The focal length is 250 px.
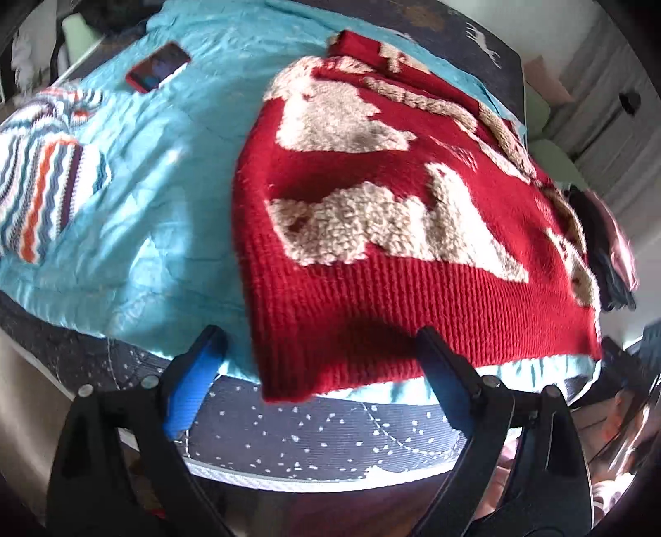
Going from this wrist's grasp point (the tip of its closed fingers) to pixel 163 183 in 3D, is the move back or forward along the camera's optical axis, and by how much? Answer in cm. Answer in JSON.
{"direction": "forward", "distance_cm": 3.4}

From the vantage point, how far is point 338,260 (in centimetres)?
12.1

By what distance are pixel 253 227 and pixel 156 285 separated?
0.064m

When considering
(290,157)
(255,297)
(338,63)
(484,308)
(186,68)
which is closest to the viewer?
(255,297)

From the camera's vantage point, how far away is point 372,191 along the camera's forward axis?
0.429 feet

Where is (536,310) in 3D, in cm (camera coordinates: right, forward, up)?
(17.2, 14.5, -3.7)

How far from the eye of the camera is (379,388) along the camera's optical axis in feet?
0.374

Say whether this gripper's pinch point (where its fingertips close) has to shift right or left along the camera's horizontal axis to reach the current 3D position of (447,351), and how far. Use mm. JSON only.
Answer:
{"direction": "right", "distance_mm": 50}

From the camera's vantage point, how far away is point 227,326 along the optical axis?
11.5 centimetres

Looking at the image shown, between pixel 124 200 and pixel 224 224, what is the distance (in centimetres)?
10.8

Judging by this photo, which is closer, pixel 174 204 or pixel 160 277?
pixel 160 277

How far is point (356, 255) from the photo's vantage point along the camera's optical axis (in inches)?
4.77

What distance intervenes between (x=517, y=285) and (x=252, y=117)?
0.939 ft

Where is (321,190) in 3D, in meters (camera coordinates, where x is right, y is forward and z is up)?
(0.001, 0.139, 0.041)

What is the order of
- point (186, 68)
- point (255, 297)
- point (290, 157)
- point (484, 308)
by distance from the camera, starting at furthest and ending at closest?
point (186, 68) → point (290, 157) → point (484, 308) → point (255, 297)

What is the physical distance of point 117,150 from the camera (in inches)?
9.05

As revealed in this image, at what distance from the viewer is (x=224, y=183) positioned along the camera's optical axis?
0.163m

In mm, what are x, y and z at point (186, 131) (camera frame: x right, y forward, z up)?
(-145, 221, 143)

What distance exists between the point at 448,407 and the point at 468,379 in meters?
0.014

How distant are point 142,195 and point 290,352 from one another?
0.548 ft

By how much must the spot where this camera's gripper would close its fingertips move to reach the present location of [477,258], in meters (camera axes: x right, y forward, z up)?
(0.097, 0.005, 0.038)

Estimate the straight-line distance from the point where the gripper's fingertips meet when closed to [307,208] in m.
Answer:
0.064

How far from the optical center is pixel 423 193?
13.8cm

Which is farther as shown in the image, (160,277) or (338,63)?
(338,63)

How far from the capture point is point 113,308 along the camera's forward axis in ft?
0.342

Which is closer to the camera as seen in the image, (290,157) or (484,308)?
(484,308)

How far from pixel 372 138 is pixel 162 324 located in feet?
0.612
